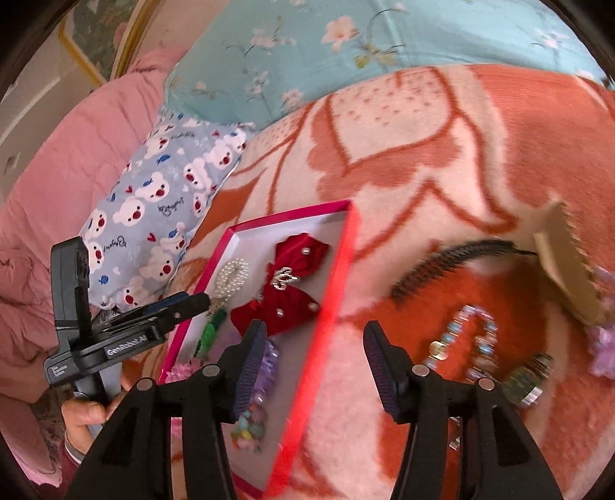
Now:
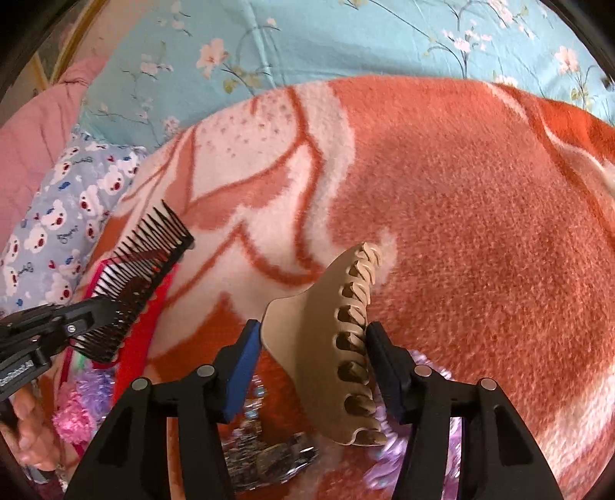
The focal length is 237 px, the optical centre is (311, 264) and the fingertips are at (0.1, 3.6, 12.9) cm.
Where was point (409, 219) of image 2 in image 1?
[565, 182]
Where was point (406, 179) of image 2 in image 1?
[552, 152]
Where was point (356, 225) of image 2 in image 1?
[529, 185]
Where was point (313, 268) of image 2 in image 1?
[509, 218]
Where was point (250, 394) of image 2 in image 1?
[484, 329]
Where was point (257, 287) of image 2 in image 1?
[465, 233]
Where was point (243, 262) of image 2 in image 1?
[444, 213]
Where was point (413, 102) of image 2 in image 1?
[534, 90]
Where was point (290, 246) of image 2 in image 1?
[482, 200]
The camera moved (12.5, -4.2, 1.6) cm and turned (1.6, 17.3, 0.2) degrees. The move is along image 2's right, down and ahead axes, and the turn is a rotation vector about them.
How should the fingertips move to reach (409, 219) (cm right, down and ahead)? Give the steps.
Same point in image 1: (565, 182)
Lens distortion: too large to triangulate
Depth by eye ≈ 17.0 cm
Right of the camera ≈ 7.5 cm
Down from the camera ≈ -3.5 cm
From the fingertips = (right, down, depth) - fingertips = (7.5, -3.5, 17.0) - (0.1, 3.6, 12.9) = (7.4, -7.1, 4.1) cm
Would the fingertips close on that exact spot? no
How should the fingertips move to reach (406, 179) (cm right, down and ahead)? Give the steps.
Same point in image 1: (552, 152)
Lens distortion: too large to triangulate
Depth by eye ≈ 18.5 cm
Right of the camera ≈ 8.2 cm
Down from the camera ≈ -7.4 cm
From the fingertips = (right, down, depth) - fingertips = (8.2, -7.4, 18.5) - (0.1, 3.6, 12.9) = (8.1, -11.0, 5.6) cm
Would the fingertips close on that exact spot? no
